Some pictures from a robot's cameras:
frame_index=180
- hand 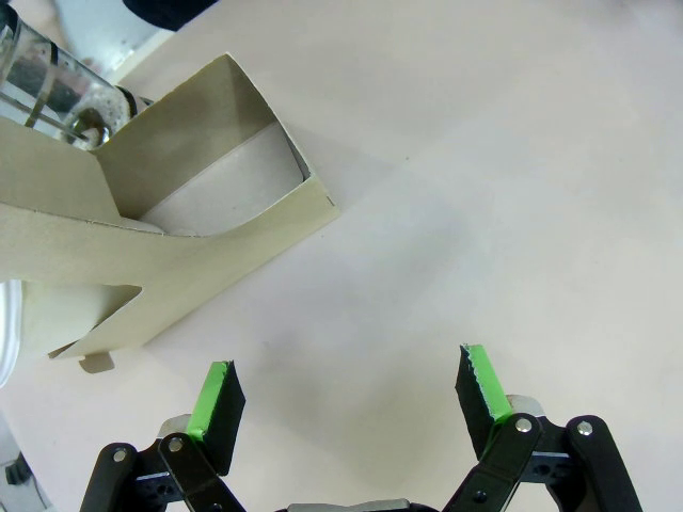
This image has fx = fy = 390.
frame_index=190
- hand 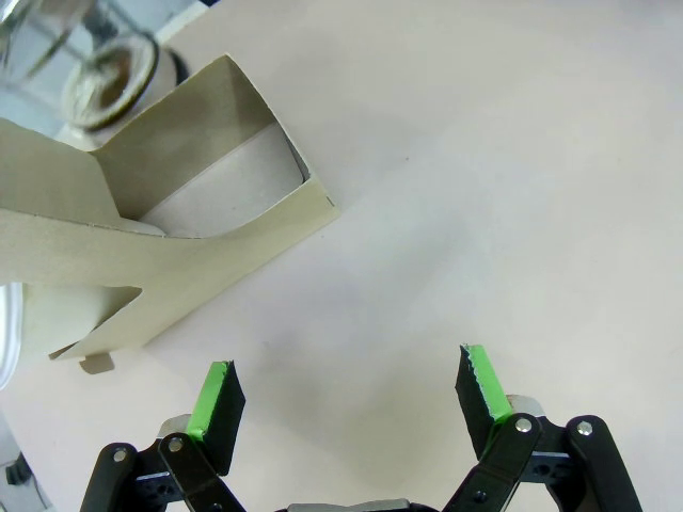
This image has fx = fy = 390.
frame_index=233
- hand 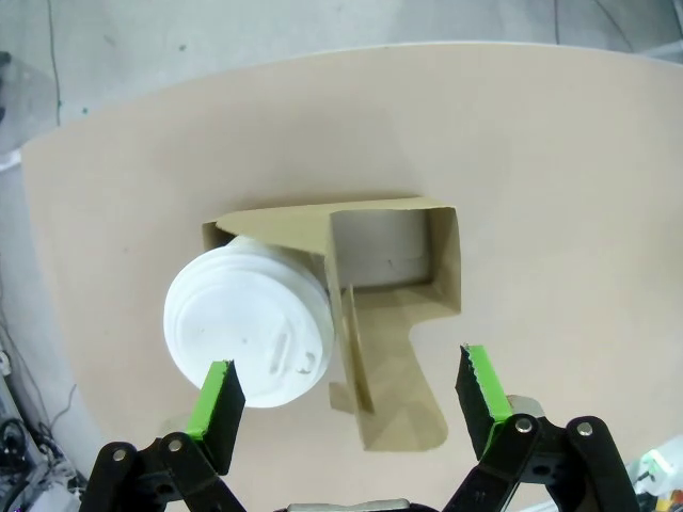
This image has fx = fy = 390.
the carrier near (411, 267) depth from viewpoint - 0.362 m.
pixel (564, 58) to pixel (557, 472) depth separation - 0.244 m.
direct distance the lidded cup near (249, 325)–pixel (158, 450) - 0.098 m.
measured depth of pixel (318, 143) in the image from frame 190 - 0.254 m.
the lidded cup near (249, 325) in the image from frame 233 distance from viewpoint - 0.188 m.
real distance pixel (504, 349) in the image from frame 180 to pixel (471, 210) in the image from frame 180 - 0.091 m.
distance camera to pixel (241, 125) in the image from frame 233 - 0.332 m.
